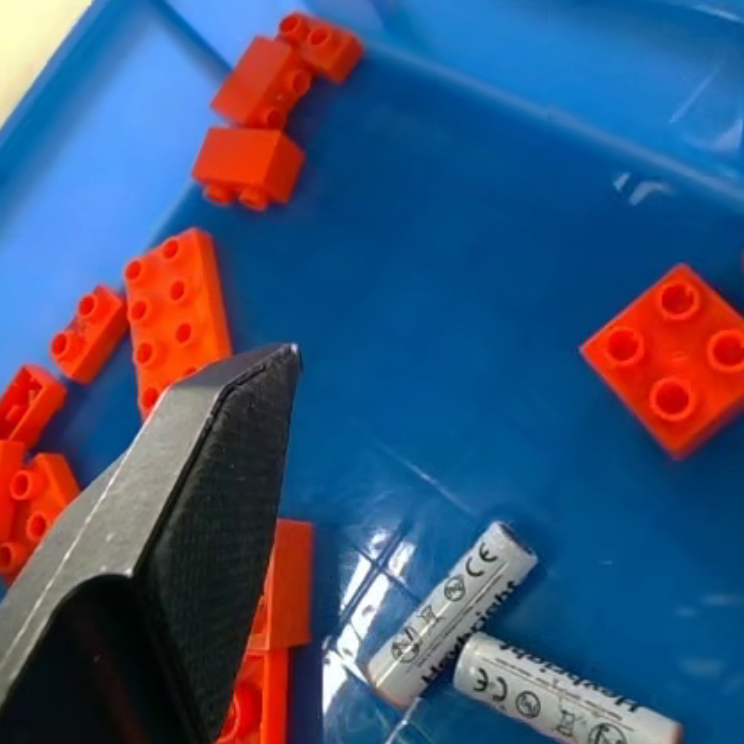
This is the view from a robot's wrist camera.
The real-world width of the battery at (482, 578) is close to 1.2 centimeters.
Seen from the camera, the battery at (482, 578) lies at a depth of 15.5 centimeters.
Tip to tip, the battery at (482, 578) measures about 4.7 centimeters.
